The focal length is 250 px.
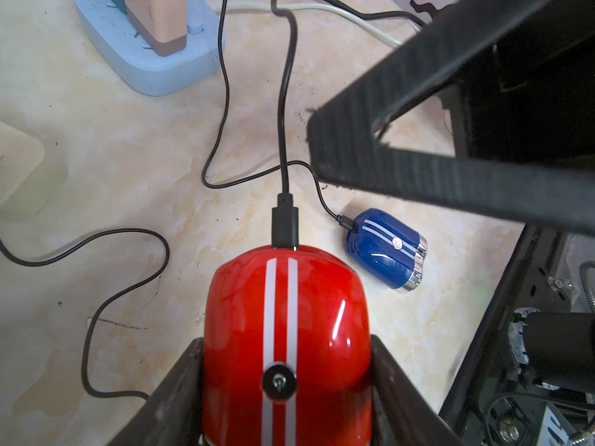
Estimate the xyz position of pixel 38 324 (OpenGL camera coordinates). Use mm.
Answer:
(-156, -57, -139)

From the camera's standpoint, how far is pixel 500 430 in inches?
9.25

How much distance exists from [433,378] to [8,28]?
1.473 feet

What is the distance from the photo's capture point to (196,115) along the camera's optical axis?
0.217 m

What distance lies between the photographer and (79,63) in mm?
188

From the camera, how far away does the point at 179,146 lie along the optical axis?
0.203 metres

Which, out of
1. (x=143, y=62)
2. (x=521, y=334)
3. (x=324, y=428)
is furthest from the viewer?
(x=521, y=334)

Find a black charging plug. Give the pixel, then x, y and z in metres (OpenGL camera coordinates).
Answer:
(285, 223), at (-0.005, 0.000, -0.090)

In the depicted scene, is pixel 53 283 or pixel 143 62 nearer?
pixel 53 283

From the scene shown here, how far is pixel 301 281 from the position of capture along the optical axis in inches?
3.03

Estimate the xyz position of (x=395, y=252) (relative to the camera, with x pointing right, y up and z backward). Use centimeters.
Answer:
(8.3, -2.3, -22.2)

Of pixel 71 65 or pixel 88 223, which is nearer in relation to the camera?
pixel 88 223

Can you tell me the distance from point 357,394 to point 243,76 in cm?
26.7

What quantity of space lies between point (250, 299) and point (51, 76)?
9.55 inches

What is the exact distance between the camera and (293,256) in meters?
0.080

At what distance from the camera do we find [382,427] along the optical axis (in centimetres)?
8.0

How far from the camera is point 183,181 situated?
0.645 feet

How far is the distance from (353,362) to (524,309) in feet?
1.035

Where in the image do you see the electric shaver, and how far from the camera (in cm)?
(287, 327), 7.3 cm
